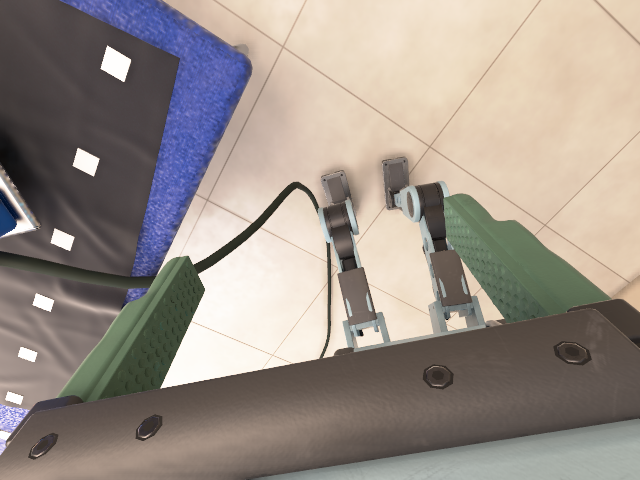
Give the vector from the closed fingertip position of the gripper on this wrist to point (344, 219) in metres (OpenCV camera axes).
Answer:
(0.062, -0.053, 0.705)

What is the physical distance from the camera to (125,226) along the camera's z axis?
0.44m

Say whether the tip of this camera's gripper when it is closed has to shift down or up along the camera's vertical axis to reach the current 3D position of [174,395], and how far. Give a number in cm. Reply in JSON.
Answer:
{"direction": "down", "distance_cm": 2.7}

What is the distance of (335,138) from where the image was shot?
1231 mm

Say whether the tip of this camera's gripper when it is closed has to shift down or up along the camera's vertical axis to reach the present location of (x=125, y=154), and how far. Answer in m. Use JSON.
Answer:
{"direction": "up", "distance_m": 0.101}

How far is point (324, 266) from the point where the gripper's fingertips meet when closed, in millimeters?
1337

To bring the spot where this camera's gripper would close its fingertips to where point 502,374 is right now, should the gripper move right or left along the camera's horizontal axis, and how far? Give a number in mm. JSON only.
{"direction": "right", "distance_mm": 30}

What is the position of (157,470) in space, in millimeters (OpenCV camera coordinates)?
(-25, 36, 54)

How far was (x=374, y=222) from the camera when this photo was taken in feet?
4.56

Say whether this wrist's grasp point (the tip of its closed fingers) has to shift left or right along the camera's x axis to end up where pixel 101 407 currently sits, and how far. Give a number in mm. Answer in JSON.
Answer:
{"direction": "left", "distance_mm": 41}

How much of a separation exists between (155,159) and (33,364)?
42.6 cm

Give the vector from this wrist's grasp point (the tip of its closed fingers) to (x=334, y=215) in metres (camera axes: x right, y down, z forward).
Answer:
(0.037, -0.063, 0.708)

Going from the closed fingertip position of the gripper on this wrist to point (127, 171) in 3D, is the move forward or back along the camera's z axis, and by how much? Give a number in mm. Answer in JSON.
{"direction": "forward", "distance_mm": 257}

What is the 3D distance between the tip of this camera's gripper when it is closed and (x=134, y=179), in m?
0.35

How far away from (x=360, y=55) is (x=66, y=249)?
1.00 meters

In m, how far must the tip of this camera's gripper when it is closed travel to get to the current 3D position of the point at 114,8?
0.35

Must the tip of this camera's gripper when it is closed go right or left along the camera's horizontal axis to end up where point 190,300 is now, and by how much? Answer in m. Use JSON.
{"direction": "left", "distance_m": 0.052}

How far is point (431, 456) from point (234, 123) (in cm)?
127.2

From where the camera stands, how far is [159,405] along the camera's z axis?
2.55 inches

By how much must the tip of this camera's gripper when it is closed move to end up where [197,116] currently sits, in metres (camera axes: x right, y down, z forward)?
(-0.133, -0.139, 0.230)
